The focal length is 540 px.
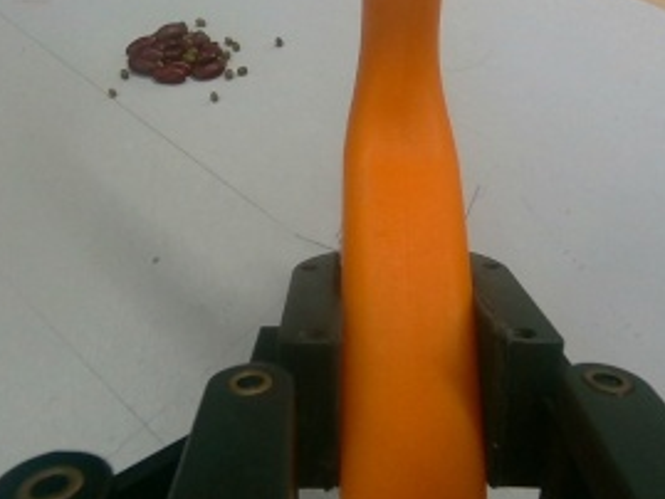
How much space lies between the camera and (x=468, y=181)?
0.823 feet

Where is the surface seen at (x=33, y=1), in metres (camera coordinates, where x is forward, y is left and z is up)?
(0.314, 0.171, 0.142)

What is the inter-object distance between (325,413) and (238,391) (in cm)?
1.5

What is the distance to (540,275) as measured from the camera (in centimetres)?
22.2

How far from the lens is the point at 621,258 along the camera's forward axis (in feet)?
0.752

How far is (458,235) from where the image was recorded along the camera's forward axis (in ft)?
0.308

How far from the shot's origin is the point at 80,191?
23.6cm

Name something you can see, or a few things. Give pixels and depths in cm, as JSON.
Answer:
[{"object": "beans", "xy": [176, 50], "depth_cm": 28.6}]

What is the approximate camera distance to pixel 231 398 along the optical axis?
67 millimetres

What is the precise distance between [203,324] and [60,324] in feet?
0.172

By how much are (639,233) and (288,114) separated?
0.174 metres

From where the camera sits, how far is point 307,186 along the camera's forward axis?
0.801ft

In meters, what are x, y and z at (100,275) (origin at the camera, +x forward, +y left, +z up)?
(0.213, 0.091, -0.010)

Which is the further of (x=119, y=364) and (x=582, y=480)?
(x=119, y=364)

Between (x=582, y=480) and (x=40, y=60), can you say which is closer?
(x=582, y=480)

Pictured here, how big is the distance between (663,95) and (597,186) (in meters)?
0.091

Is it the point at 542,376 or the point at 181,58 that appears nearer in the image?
the point at 542,376

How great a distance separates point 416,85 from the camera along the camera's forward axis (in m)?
0.108
